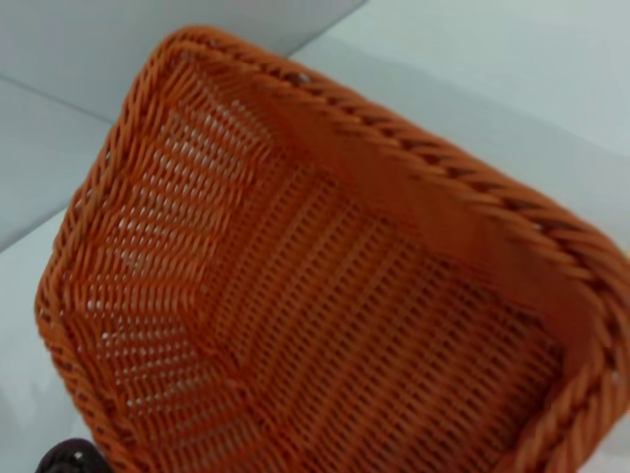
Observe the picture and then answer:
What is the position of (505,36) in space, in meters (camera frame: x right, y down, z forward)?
(0.095, -0.104, 0.313)

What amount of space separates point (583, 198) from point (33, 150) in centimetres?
36.4

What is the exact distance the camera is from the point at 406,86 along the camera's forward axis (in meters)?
0.34

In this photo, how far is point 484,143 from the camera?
12.01 inches

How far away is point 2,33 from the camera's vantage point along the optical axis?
0.32 m

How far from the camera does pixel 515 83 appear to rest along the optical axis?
30.4 cm

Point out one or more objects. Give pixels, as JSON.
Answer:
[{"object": "orange basket", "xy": [326, 296]}]

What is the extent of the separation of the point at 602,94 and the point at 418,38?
4.22 inches

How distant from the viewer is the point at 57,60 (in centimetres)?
35.2

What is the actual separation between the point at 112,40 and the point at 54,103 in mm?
73

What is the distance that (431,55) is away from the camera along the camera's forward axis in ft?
1.10

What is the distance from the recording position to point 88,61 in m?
0.36

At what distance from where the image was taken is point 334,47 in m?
0.38

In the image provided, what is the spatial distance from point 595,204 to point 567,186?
0.049ft

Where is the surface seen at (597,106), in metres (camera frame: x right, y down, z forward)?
(0.128, -0.061, 0.281)
